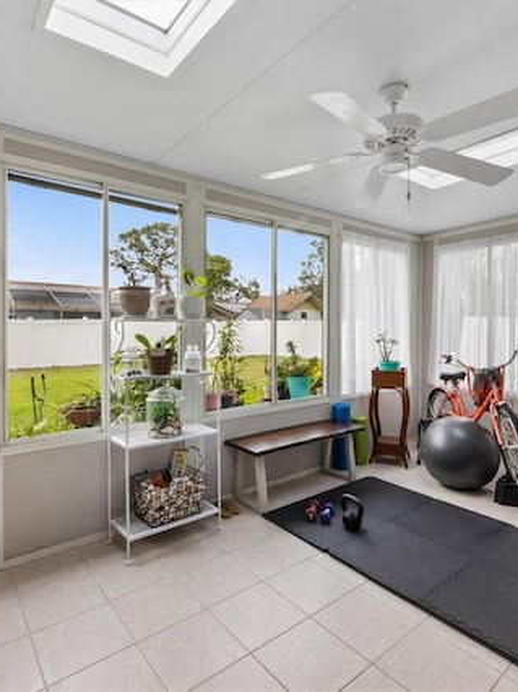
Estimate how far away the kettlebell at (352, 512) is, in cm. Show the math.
Endpoints: (352, 494), (352, 532)
True size ≈ 26.0 cm
Size in pixels = 532 - 494 = 38 px
Focal length ≈ 430 px
Depth = focal length · true size / size in pixels = 430 · 26.0 / 38 = 294.2 cm
